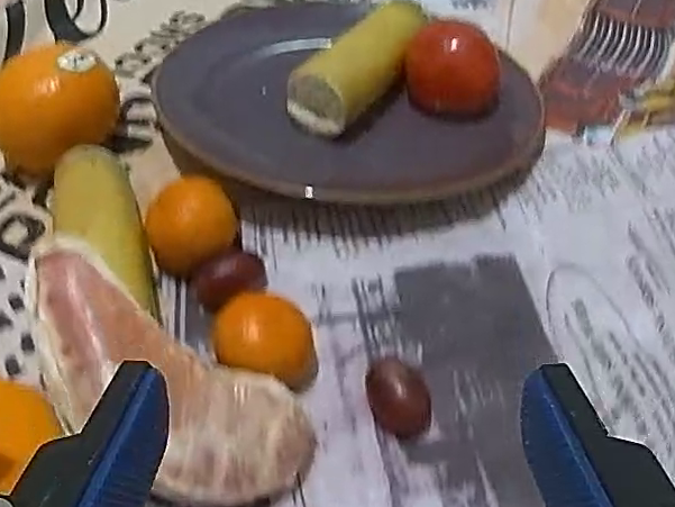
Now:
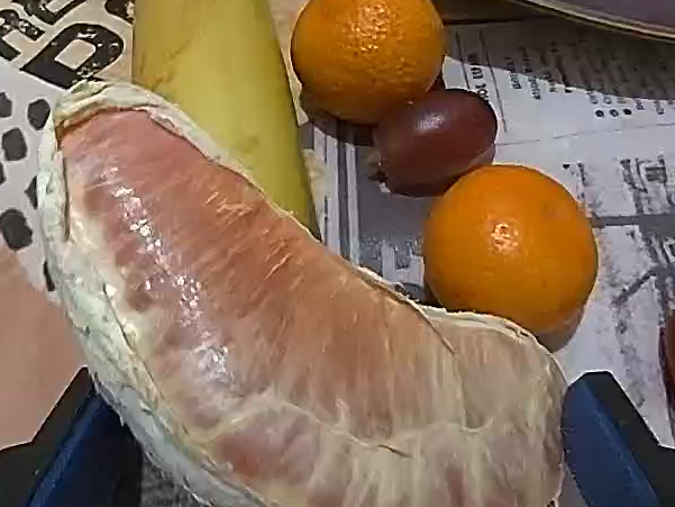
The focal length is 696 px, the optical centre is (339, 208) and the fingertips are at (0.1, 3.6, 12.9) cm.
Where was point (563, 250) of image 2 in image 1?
[285, 340]
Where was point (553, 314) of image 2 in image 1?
[286, 373]
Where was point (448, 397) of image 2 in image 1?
[218, 417]
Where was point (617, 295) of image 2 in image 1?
[338, 360]
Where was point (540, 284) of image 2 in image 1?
[271, 359]
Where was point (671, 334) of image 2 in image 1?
[368, 381]
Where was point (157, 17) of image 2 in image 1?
[66, 212]
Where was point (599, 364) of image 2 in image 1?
[326, 399]
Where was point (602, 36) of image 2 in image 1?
[350, 199]
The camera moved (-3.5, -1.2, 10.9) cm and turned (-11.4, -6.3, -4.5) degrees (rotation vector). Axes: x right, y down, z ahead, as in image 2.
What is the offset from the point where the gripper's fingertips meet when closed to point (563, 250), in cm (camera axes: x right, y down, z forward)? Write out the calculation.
Same point in image 1: (285, 340)
Lens distortion: small
Without the rotation = (285, 340) rotated by (11.4, 6.3, 4.5) degrees = (357, 198)
Parallax in x = 357 - 563 = -206 px
Pixels from centre = 357 - 339 = 18 px
Depth = (focal length * move right - pixels from centre * move ahead) / parallax = (696 * (-3.5) - 18 * 10.9) / (-206) = (-2436 - 196.2) / (-206) = -2632.2 / (-206) = 12.8 cm
Right of the camera ≈ 4.3 cm
Down from the camera ≈ 0.8 cm
Offset = (right, down, depth) - fingertips = (4.3, 0.8, 12.8) - (0.1, 3.6, 12.9) = (4.2, -2.8, -0.1) cm
Between the fingers? no
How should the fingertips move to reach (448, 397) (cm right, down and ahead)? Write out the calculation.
Same point in image 1: (218, 417)
Lens distortion: too large to triangulate
Depth by eye ≈ 10.0 cm
Right of the camera = (x - centre x) * depth / focal length = (448 - 339) * 10.0 / 696 = 1.6 cm
Down from the camera = (y - centre y) * depth / focal length = (397 - 208) * 10.0 / 696 = 2.7 cm
Offset = (right, down, depth) - fingertips = (1.6, 2.7, 10.0) - (0.1, 3.6, 12.9) = (1.5, -0.9, -2.9) cm
Between the fingers? maybe
